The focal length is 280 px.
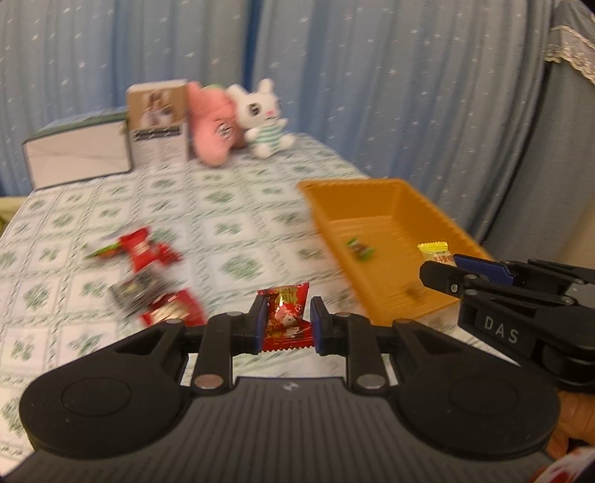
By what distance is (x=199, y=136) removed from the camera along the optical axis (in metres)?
0.57

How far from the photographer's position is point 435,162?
1.04m

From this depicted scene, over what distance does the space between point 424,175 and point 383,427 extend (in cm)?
121.5

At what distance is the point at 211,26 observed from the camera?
587 mm

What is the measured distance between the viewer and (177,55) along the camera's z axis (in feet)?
2.19

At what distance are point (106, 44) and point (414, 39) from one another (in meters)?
1.00

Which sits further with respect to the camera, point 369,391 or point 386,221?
point 386,221

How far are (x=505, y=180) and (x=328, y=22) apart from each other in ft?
3.27

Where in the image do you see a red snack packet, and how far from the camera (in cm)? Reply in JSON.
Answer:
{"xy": [285, 320], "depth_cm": 13.7}

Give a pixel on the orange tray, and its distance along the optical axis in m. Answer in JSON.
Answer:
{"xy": [376, 208], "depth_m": 0.474}

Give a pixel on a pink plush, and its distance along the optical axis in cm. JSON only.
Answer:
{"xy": [216, 123], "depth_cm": 57.9}

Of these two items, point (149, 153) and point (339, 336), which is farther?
point (149, 153)

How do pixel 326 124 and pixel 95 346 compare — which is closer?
pixel 95 346

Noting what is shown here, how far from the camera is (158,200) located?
0.45m

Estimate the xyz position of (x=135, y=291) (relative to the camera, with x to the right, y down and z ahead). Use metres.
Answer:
(-0.173, 0.063, 0.271)

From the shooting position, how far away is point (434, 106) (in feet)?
2.88

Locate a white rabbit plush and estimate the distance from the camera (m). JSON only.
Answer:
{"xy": [264, 119], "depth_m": 0.585}

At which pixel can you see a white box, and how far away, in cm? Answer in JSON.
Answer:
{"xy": [78, 149], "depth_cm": 44.7}

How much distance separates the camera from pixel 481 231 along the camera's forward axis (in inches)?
44.68

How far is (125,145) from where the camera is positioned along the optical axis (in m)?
0.49

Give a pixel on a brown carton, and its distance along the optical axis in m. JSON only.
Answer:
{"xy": [158, 123], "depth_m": 0.518}

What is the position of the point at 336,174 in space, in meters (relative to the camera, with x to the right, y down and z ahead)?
(0.103, -0.134, 0.601)

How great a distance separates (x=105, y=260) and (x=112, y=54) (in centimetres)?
75.2
